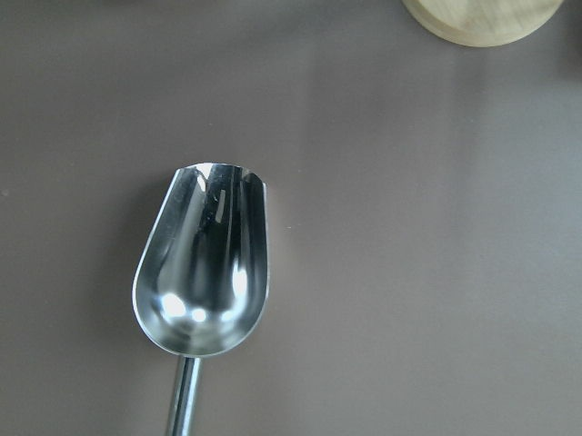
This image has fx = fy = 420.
The photo places the spot at (115,150) at a depth of 36.0 centimeters.
The photo places the spot at (103,313) at a depth of 36.3 centimeters.
The distance between the lens and the spot at (321,396) is 36.8 centimeters.
From where the picture was taken, the spot at (38,264) is about 36.1 centimeters away.
From where the picture was taken, the spot at (92,406) is about 36.4 centimeters away.
